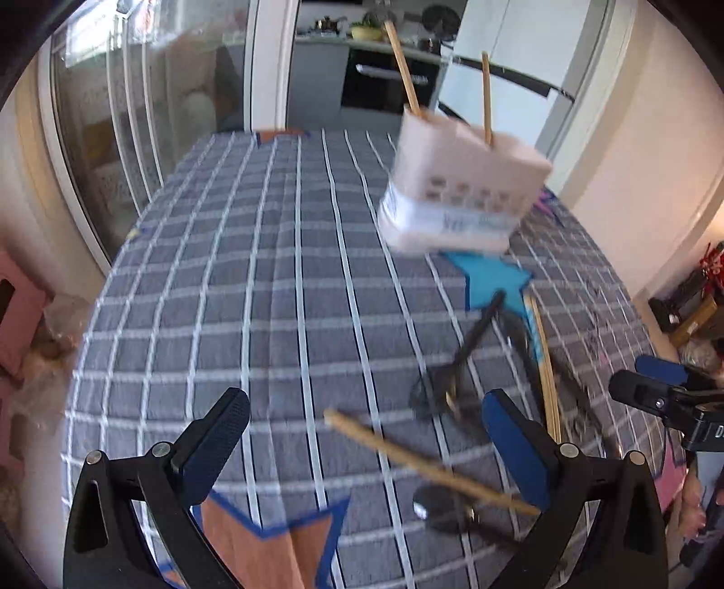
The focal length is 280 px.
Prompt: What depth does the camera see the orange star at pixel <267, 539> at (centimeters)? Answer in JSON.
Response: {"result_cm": 11.7}

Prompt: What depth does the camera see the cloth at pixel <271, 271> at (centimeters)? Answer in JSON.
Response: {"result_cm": 23.3}

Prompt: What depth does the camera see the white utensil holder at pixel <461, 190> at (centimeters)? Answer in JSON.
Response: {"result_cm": 22.1}

